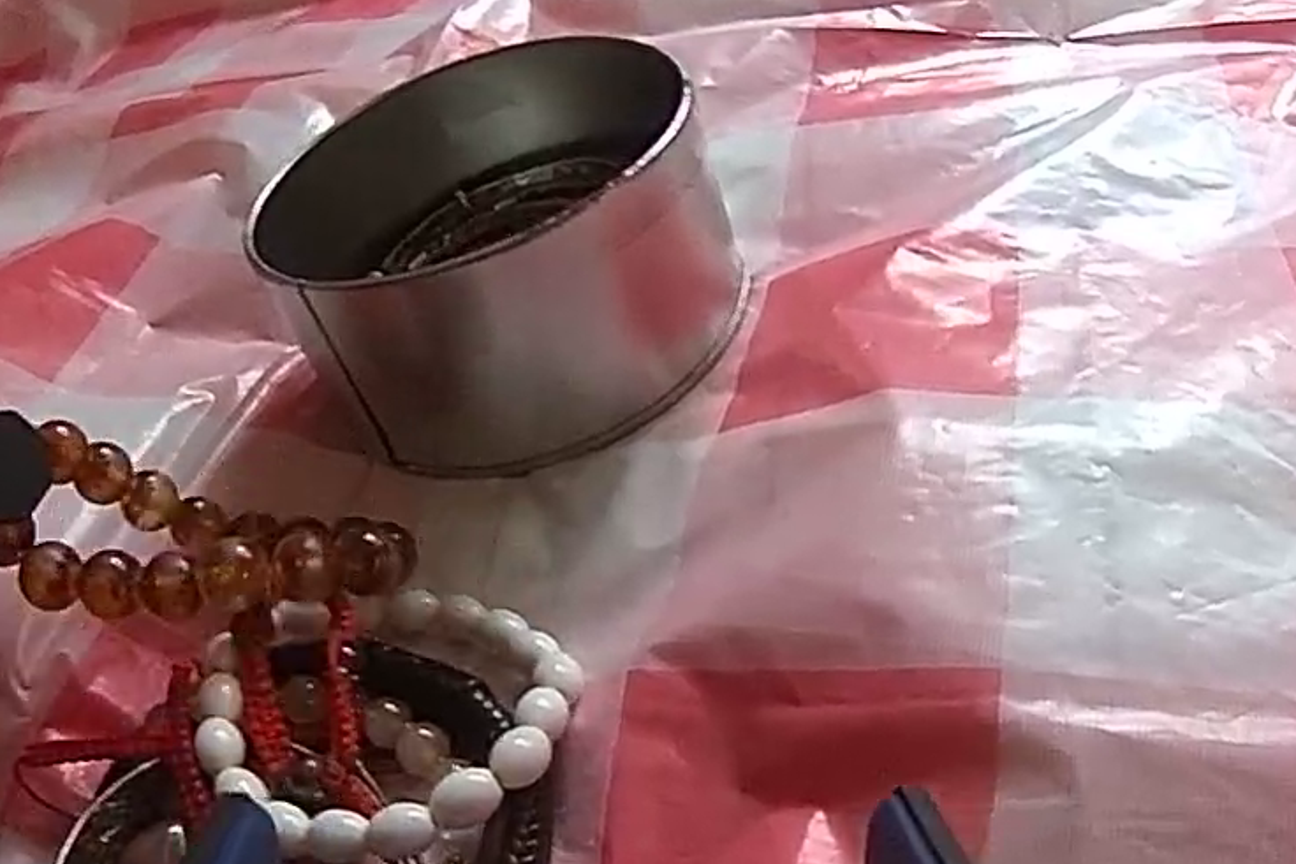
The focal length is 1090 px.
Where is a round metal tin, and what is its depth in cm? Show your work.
Location: (552, 359)
Edges: (296, 333), (721, 192)
Size in the image = √((721 - 296)² + (333 - 192)²) = 448 px
Real size ≈ 8.6 cm
Depth = focal length · real size / size in the image = 1090 · 8.6 / 448 = 20.9 cm
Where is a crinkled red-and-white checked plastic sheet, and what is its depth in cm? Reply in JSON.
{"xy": [1185, 456], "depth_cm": 15.1}
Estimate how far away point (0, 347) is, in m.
0.247
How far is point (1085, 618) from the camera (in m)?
0.139
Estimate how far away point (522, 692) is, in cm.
16.3
